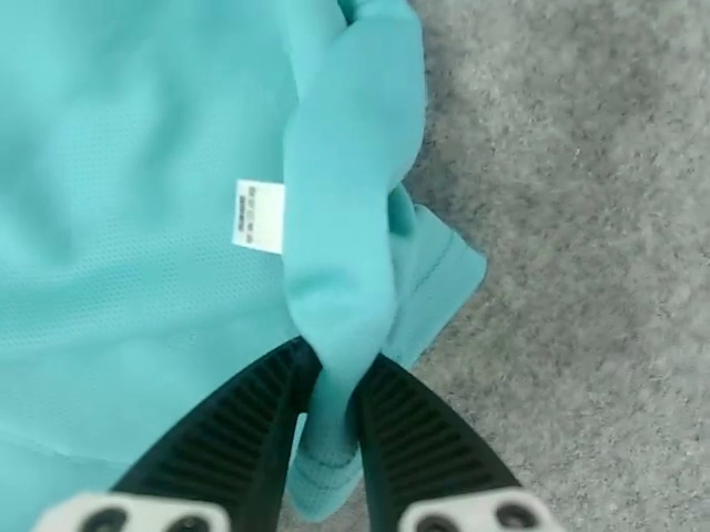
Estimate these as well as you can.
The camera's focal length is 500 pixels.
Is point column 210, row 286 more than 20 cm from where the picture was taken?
No
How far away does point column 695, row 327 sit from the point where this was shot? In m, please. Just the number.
0.197
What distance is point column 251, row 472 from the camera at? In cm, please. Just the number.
8.5
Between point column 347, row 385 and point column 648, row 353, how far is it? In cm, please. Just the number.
13.9
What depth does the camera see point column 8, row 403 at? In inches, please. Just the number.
5.4
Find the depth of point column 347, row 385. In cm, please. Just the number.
11.7
